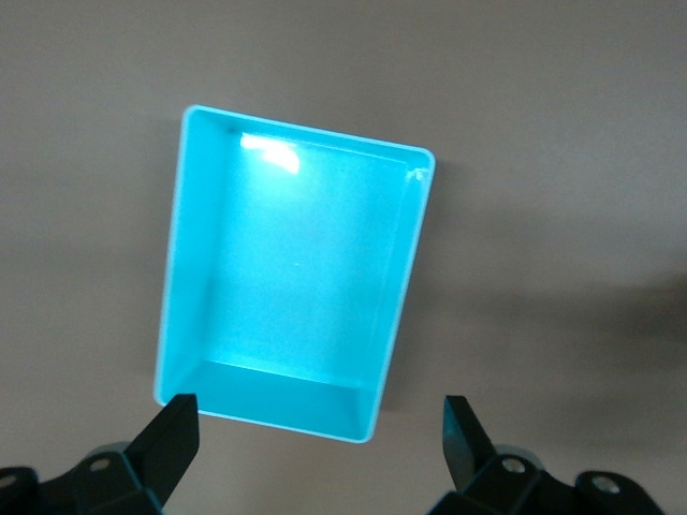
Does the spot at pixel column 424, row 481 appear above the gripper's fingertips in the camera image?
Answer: no
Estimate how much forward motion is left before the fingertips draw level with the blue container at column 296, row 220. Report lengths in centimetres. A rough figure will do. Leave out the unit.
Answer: 35
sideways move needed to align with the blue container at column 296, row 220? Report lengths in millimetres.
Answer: left 52
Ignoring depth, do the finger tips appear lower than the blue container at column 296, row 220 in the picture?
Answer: yes
